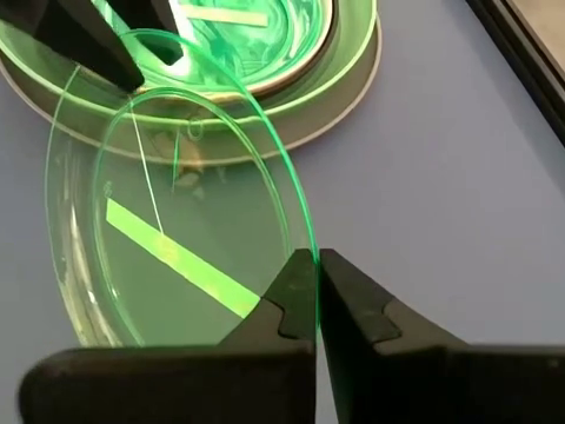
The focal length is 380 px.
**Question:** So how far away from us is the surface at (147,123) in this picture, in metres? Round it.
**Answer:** approximately 0.21 meters

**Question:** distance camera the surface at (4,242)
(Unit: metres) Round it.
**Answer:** approximately 0.20 meters

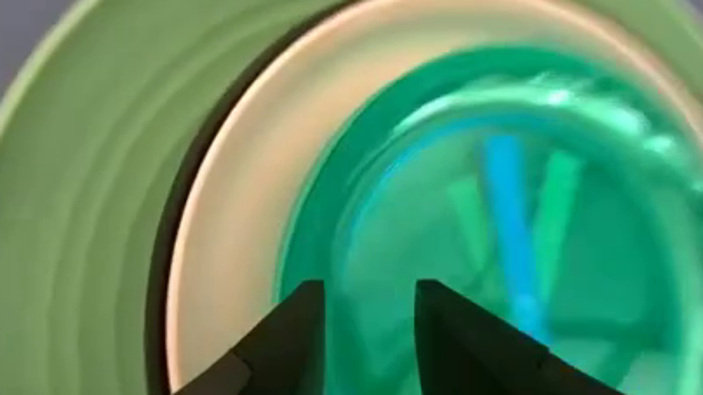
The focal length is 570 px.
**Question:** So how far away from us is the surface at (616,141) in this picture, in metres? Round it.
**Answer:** approximately 0.19 meters

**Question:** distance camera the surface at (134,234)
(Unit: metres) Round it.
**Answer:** approximately 0.15 meters

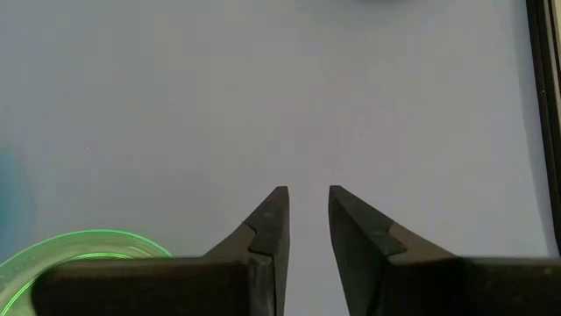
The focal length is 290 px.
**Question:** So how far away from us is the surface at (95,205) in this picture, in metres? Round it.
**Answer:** approximately 0.22 meters

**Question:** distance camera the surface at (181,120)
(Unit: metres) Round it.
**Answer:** approximately 0.24 meters

